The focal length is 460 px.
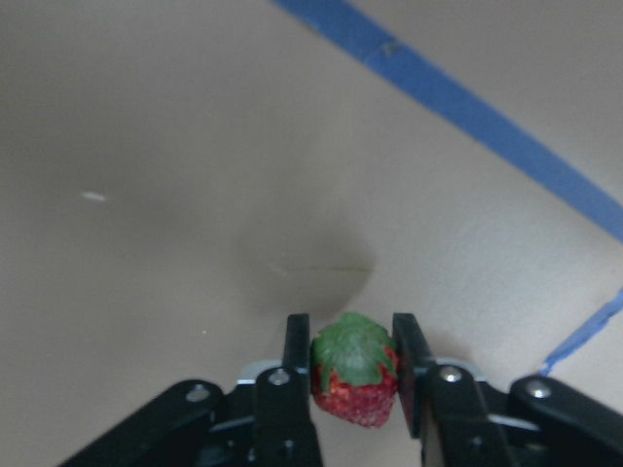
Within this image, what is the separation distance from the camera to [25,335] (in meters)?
0.14

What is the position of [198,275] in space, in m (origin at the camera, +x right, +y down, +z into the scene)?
(-0.038, 0.014, 0.142)

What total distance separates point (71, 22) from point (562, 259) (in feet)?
0.53

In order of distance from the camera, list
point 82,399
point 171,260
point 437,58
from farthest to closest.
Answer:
1. point 82,399
2. point 171,260
3. point 437,58

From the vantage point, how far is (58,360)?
152 millimetres

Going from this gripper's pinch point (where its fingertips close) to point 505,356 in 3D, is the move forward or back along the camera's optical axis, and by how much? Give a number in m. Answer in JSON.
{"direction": "forward", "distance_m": 0.023}

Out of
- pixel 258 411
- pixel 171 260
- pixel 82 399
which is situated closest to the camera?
pixel 258 411

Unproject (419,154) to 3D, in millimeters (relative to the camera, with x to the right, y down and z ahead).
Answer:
(29, -22, 131)

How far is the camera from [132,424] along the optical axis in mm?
95

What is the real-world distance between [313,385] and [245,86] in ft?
0.29

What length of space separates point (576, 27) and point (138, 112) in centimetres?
11.5

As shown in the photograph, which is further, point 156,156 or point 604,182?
point 604,182

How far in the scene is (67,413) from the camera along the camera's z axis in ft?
0.54

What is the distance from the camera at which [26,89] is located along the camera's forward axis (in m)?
0.11

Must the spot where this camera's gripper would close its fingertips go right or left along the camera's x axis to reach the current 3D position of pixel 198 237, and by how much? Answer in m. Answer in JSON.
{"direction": "left", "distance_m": 0.047}

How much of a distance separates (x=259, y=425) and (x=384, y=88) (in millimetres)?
86

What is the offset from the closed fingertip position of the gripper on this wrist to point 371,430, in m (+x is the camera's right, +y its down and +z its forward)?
(0.011, 0.046, 0.035)

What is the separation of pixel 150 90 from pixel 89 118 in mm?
17

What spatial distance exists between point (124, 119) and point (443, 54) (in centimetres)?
8.3

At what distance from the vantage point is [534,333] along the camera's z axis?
17.8 centimetres

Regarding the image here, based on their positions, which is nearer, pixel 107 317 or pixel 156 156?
pixel 156 156

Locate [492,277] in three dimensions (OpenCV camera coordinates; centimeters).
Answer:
(6.0, 1.6, 15.9)

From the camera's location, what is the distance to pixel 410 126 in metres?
0.13

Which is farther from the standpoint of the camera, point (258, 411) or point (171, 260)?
point (171, 260)

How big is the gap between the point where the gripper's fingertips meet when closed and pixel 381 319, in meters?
0.01

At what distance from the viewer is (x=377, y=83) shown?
0.389 feet

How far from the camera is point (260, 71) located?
11.3cm
